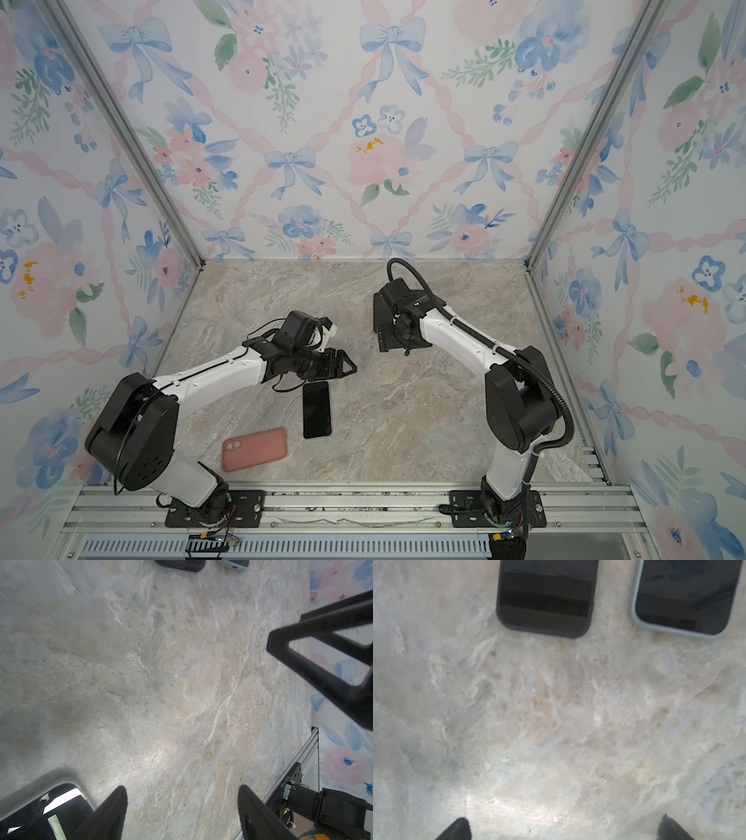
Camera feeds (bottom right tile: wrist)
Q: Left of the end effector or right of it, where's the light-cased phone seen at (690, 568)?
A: right
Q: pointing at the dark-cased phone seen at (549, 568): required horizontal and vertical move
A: left: 0.9 cm, up: 9.6 cm
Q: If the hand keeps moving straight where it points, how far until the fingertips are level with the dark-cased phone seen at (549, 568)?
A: 13.1 cm
